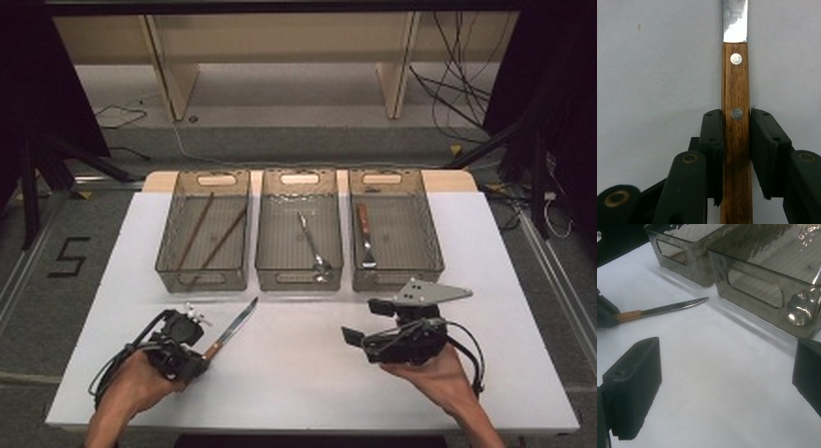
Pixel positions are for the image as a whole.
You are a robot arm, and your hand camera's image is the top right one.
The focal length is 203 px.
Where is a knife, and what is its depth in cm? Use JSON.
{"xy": [736, 98], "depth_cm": 9.0}
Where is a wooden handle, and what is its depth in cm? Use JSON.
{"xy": [736, 135], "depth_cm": 8.9}
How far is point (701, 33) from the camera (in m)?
0.11
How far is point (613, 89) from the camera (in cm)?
11.1
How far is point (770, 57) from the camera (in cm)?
11.2
